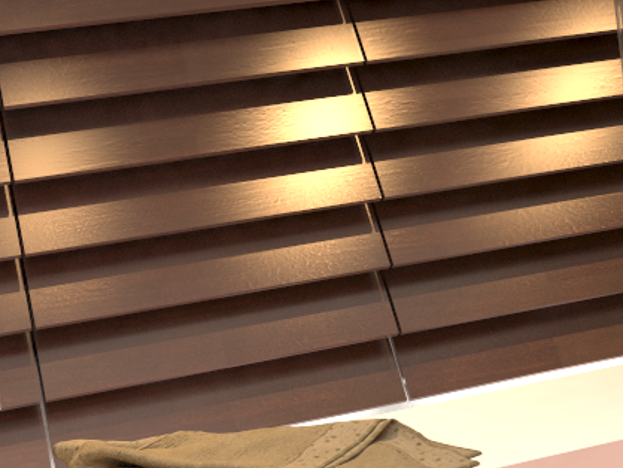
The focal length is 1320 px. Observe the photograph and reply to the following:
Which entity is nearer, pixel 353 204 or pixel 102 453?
pixel 102 453

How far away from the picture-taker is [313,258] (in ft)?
11.9

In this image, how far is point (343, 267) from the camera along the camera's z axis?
11.9 feet

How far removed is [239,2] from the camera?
349 centimetres

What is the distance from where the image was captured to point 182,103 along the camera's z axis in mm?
3544

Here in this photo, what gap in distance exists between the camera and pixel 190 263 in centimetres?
355

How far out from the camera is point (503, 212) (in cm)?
381

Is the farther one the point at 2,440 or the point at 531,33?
the point at 531,33

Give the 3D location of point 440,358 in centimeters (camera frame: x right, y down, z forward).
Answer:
(37, 35, 378)

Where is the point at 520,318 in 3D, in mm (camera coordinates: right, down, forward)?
(612, 245, 3883)

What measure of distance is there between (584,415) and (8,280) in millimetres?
1995

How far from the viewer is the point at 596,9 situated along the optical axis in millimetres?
3835

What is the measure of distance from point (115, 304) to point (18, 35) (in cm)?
75

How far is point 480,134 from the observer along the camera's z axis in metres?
3.79

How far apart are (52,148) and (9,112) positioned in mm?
153

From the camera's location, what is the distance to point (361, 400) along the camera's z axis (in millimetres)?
3680

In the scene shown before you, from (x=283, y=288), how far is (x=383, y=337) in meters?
0.31

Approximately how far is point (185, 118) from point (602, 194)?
1.27m

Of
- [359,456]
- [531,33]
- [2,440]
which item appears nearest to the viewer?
[359,456]

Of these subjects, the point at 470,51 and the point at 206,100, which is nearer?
the point at 206,100

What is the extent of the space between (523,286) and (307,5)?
102 centimetres

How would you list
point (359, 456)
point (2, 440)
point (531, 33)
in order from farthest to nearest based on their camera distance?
point (531, 33)
point (2, 440)
point (359, 456)

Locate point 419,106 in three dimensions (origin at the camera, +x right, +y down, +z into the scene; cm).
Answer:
(30, -36, 368)
